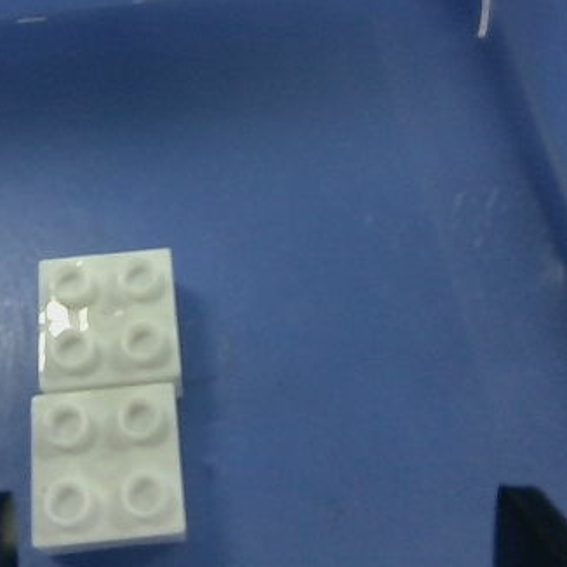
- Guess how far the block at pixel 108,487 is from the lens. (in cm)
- approx. 17.0 cm
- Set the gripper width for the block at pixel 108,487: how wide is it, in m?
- approx. 0.032 m
